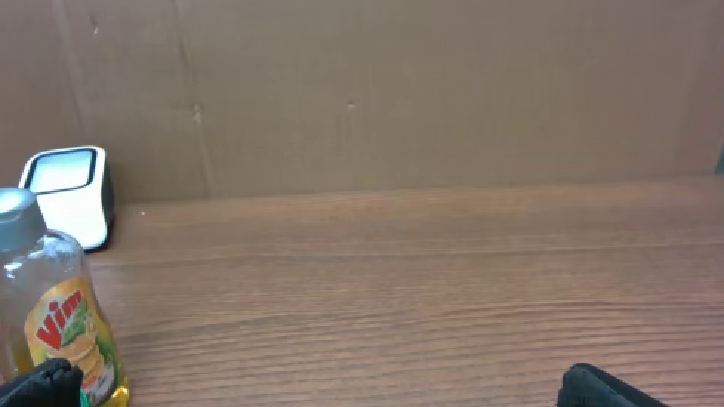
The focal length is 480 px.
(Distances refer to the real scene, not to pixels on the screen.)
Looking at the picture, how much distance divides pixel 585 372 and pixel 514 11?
0.541 metres

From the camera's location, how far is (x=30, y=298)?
9.73 inches

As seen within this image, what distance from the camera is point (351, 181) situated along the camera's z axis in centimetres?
63.6

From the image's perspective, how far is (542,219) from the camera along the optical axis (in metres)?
0.551

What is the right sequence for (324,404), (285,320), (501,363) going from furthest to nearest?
1. (285,320)
2. (501,363)
3. (324,404)

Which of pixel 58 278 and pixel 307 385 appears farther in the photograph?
pixel 307 385

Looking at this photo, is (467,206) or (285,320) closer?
(285,320)

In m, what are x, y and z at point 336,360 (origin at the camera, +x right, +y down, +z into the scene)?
(-0.019, 0.117, 0.356)

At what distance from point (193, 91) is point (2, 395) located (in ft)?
1.819

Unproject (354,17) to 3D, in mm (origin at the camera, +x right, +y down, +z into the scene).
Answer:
(-9, -212, 548)

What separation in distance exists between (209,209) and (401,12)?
1.092 ft

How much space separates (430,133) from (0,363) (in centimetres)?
49.3

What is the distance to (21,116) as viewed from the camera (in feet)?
1.896

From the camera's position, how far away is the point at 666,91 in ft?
1.978

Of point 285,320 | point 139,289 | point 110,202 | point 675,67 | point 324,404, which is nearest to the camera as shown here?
point 324,404

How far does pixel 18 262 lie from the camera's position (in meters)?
0.245

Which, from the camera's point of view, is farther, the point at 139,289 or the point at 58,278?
the point at 139,289

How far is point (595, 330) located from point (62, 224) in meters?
0.515

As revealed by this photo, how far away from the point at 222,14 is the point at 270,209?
235mm

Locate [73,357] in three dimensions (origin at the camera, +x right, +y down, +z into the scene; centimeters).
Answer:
(-17.0, 9.1, 26.9)

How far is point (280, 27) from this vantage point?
1.800 ft

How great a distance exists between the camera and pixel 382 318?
39.8 centimetres

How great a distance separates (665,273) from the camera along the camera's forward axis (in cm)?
44.8
